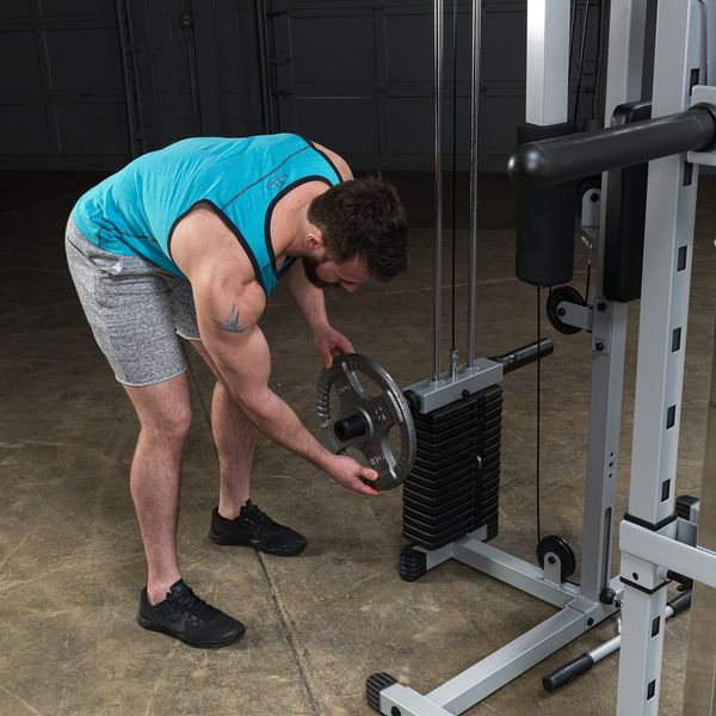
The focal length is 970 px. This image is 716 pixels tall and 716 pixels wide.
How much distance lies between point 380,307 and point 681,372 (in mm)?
3378

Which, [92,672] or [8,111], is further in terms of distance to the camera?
[8,111]

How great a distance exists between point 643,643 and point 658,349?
0.44 metres

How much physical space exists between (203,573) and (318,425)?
3.04 feet

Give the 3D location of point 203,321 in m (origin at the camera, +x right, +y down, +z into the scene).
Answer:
(-0.29, -0.07, 1.81)

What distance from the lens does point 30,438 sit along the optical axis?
3361 mm

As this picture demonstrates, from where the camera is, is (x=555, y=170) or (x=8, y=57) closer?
(x=555, y=170)

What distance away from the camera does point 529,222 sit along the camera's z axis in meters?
1.76

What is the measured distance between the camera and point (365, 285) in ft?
16.5

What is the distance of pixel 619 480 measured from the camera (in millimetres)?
2959

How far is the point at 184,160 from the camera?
199 centimetres

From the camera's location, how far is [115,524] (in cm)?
281

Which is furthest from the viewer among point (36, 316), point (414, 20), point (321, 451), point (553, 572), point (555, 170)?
point (414, 20)

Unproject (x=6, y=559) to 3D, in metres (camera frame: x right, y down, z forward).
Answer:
(-0.96, 0.55, 2.65)

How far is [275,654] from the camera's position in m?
2.23

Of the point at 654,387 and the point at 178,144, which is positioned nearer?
the point at 654,387

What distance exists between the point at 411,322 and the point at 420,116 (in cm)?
342

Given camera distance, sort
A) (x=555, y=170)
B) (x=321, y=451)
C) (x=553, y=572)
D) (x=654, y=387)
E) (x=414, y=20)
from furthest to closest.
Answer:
1. (x=414, y=20)
2. (x=553, y=572)
3. (x=321, y=451)
4. (x=654, y=387)
5. (x=555, y=170)

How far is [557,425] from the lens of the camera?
331cm

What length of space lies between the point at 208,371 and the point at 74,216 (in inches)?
72.6

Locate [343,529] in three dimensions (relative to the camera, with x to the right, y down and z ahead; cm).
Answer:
(-4, 49, 274)

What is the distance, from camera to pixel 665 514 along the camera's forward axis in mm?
1321

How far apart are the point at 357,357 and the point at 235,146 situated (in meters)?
0.52
